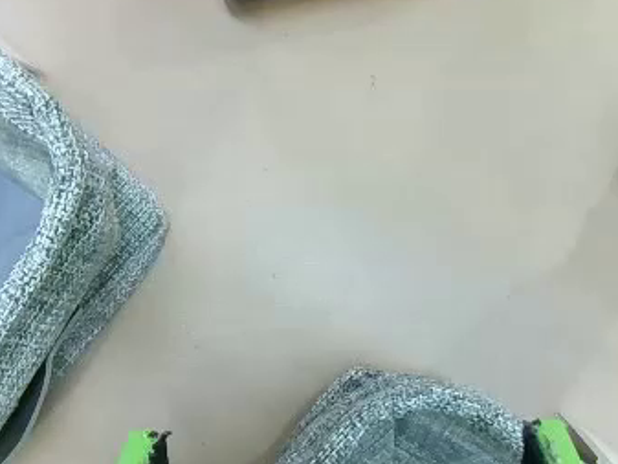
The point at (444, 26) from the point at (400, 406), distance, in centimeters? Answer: Around 19.2 centimeters, point to point.
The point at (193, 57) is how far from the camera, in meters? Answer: About 0.279 meters from the camera.
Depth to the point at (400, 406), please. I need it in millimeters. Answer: That's 176 millimeters.
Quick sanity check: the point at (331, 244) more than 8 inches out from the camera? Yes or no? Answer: Yes.
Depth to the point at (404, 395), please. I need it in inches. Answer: The point at (404, 395) sits about 7.0 inches away.
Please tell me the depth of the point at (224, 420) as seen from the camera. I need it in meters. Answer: It's about 0.254 meters away.
